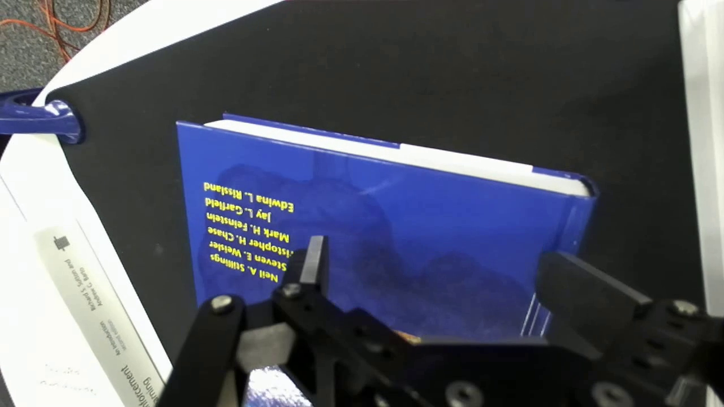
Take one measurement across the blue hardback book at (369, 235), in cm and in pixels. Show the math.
Actual size ~ 17.2 cm
Edges: (185, 204), (536, 263)
Size in pixels = sqrt((536 - 185)**2 + (263 - 204)**2) = 356 px
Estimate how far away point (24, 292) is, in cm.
32.3
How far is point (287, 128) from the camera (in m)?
0.209
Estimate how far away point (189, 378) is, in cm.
8.0
